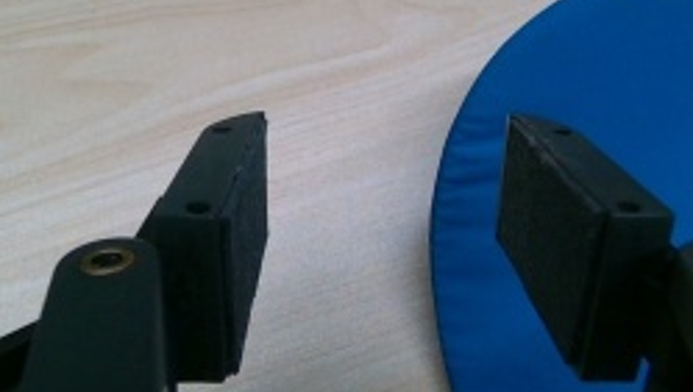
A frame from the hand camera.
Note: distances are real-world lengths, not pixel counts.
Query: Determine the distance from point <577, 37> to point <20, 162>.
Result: 0.146 meters
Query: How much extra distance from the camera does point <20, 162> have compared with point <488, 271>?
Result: 0.024 meters
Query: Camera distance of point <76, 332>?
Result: 0.062 meters
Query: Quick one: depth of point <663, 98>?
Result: 0.144 meters
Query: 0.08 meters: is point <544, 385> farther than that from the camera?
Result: yes
